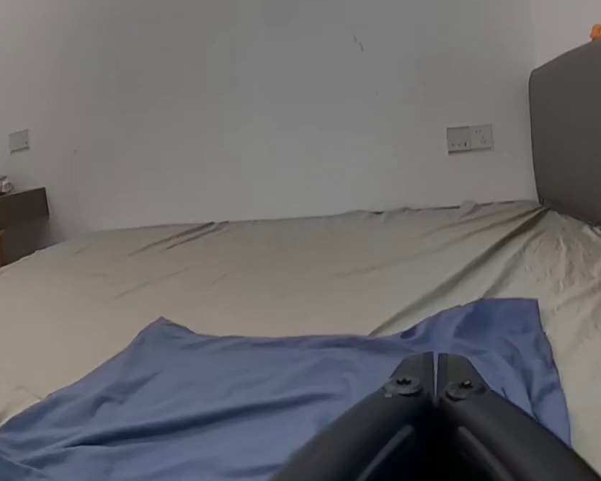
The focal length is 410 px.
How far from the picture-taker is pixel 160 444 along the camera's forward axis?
421 mm

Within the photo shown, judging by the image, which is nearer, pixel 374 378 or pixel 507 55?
pixel 374 378

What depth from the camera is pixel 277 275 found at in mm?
946

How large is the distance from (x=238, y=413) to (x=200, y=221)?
1.307 m

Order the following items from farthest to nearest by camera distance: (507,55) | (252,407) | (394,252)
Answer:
1. (507,55)
2. (394,252)
3. (252,407)

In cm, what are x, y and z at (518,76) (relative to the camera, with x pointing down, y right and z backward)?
(-61.0, 78.5, -127.6)

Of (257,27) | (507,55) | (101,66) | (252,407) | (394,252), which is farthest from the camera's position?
(101,66)

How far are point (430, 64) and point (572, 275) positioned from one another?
1020 millimetres

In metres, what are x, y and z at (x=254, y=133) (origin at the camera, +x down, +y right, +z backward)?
(-0.402, -0.191, -1.558)

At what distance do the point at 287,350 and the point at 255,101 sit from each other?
1170 mm

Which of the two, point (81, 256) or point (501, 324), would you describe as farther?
point (81, 256)

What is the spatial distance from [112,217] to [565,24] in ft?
6.389

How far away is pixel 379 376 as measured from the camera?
47.6 centimetres

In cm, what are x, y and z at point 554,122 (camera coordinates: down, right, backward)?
(-35.4, 75.9, -103.4)

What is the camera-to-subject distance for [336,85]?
1.444 metres

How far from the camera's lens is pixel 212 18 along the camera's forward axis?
1487mm

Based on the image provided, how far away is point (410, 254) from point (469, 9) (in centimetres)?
100.7

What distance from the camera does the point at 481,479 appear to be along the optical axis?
0.225 feet

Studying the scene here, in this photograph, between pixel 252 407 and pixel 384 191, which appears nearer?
pixel 252 407

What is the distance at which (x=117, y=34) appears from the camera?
5.228 feet

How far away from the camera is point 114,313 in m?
0.830

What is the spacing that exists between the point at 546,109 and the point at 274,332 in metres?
1.078

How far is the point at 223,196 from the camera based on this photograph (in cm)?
164.9
